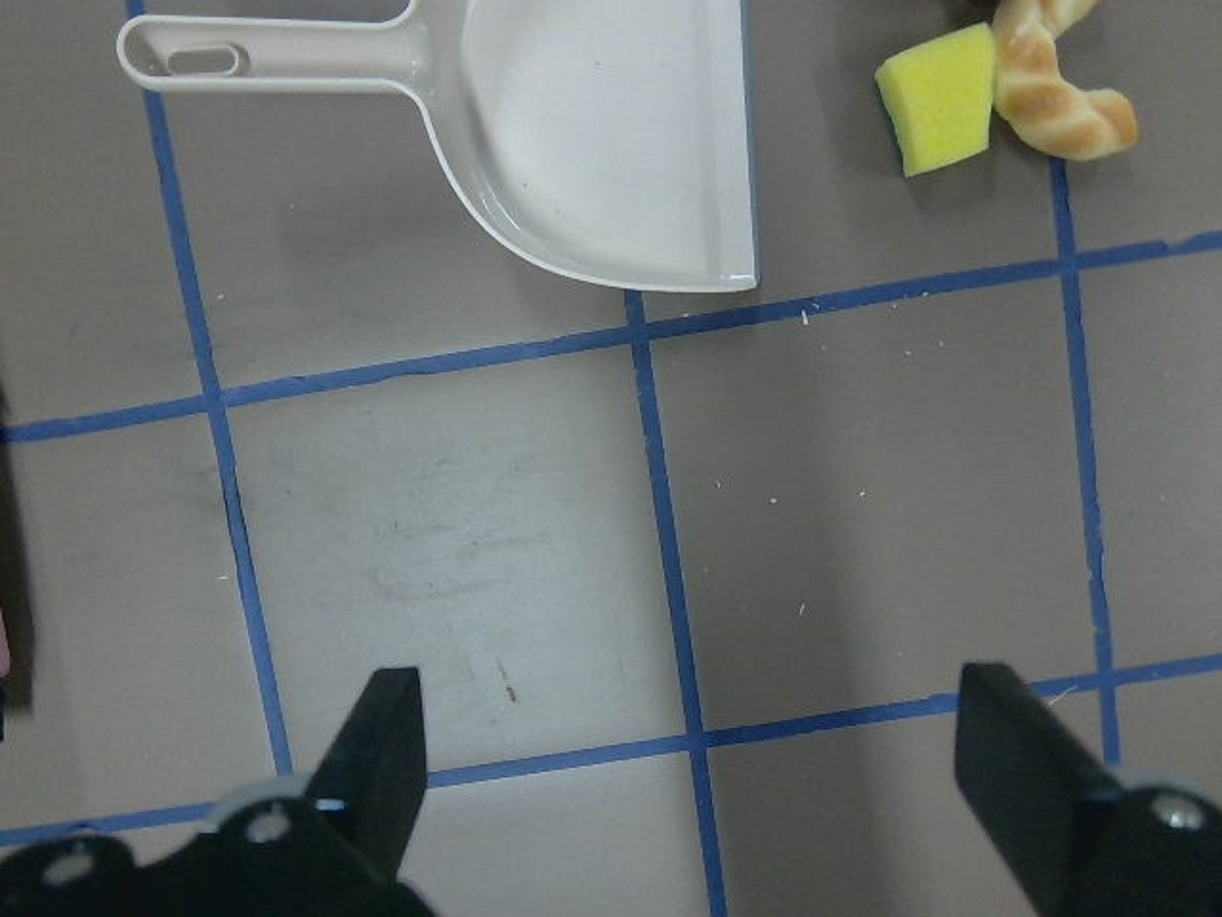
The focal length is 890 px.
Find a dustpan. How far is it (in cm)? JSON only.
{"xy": [587, 119], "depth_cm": 48.2}
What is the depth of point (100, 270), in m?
0.491
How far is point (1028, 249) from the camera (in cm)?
49.5
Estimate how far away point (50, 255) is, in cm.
49.0
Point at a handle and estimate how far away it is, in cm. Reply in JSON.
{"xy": [167, 52], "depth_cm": 40.4}
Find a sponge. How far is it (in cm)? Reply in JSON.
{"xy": [936, 85], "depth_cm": 45.8}
